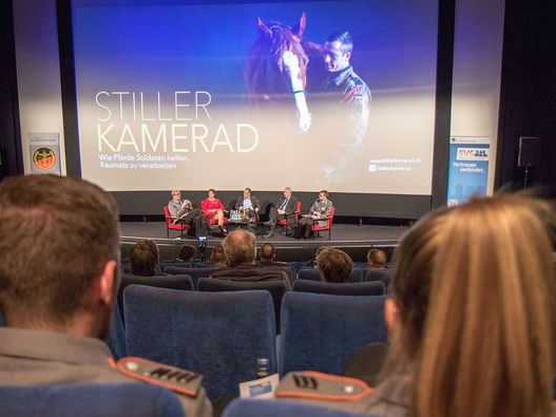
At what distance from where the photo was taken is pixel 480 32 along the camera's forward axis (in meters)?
9.65

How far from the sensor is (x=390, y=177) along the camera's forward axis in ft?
34.6

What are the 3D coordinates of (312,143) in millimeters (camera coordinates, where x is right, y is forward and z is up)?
(808, 10715, 1525)

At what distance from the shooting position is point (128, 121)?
10.6 metres

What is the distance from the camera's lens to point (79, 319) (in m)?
1.04

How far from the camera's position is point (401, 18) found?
10.0 metres

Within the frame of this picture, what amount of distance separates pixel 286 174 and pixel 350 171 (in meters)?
1.50

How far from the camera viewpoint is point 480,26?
9633 millimetres

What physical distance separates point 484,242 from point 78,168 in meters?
11.2

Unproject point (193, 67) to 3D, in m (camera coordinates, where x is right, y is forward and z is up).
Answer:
(-1.96, 10.56, 3.27)

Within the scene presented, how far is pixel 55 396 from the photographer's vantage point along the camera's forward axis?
0.77 m

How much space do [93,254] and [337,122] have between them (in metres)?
9.89

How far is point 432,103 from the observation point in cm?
1017

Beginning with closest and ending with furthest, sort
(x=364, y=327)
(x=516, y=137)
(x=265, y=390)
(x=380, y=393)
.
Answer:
(x=380, y=393) < (x=265, y=390) < (x=364, y=327) < (x=516, y=137)

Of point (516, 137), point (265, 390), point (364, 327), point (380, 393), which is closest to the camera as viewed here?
point (380, 393)

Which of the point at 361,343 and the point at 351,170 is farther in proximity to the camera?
the point at 351,170

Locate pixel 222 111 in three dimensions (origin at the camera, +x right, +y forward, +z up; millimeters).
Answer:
(-1309, 10677, 2268)

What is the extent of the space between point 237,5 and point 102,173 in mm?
5009

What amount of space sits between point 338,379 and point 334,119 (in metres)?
9.90

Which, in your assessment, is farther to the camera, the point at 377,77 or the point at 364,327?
the point at 377,77

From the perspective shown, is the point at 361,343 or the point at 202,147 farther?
the point at 202,147

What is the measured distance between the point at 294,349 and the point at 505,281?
167 cm

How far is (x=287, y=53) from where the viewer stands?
10385mm
